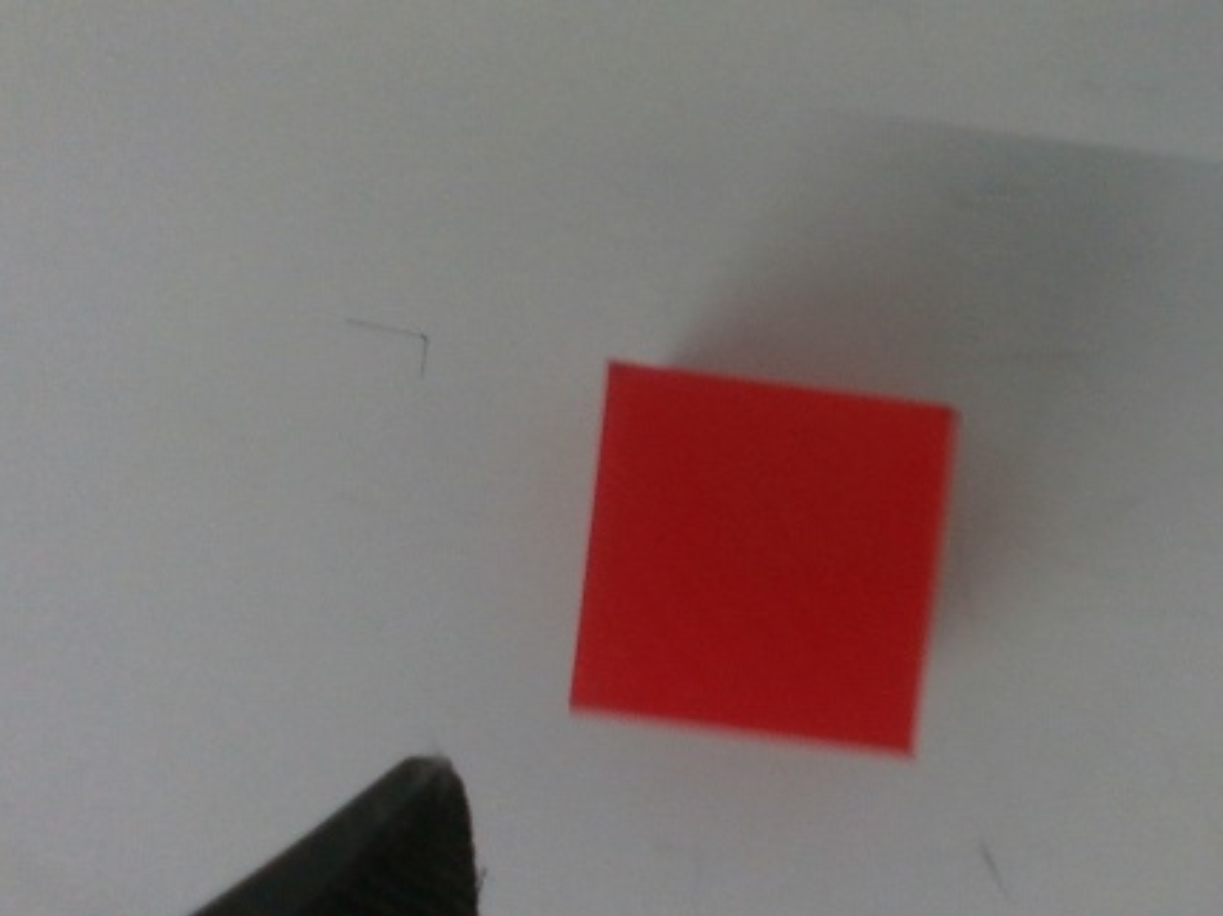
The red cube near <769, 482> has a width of 4.8 cm.
